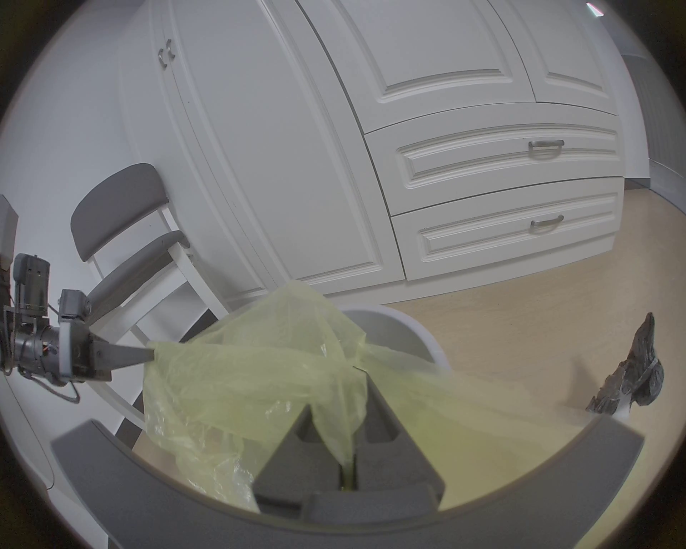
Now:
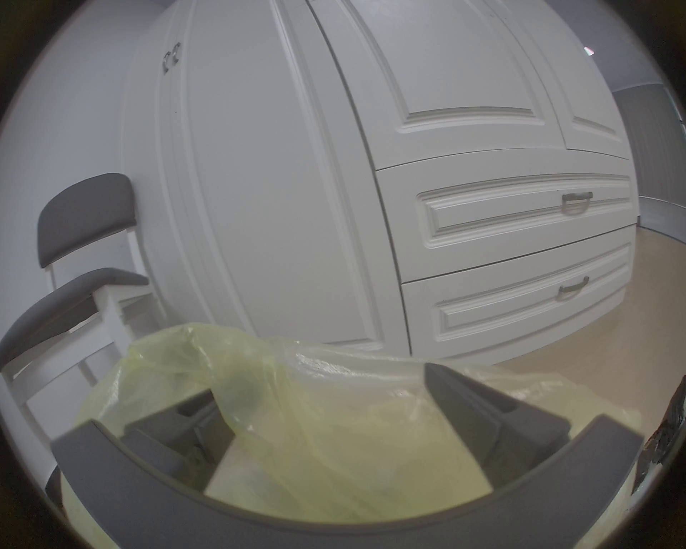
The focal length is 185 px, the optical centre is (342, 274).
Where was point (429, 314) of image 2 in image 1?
[415, 240]
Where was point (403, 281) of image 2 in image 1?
[392, 215]
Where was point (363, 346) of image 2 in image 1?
[367, 268]
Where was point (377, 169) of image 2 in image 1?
[365, 133]
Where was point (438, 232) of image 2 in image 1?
[415, 176]
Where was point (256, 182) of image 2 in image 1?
[273, 150]
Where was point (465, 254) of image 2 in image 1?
[439, 192]
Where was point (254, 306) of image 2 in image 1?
[281, 246]
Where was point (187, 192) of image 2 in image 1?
[214, 165]
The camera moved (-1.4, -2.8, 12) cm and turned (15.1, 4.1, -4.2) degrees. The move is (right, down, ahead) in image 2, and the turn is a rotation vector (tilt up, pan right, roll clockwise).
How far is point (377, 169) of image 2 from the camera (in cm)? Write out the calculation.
Match in image 1: (365, 133)
Lens distortion: too large to triangulate
Depth by eye ≈ 25.0 cm
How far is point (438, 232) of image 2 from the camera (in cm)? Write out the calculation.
Match in image 1: (415, 176)
Lens distortion: too large to triangulate
Depth by eye ≈ 26.1 cm
